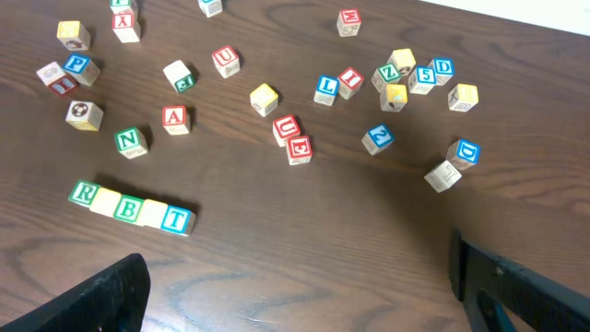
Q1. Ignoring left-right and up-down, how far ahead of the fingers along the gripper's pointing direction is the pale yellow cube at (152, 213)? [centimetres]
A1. 23.8

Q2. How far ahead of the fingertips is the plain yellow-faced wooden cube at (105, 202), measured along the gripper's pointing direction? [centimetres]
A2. 24.4

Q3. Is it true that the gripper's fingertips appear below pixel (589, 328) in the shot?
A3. no

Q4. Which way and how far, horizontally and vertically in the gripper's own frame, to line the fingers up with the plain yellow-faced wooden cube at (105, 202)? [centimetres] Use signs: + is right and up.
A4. (-23.4, -12.6)

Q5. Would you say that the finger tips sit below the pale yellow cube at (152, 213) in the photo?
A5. yes

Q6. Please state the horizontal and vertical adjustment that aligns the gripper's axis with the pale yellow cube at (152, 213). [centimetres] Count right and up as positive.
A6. (-17.5, -13.8)

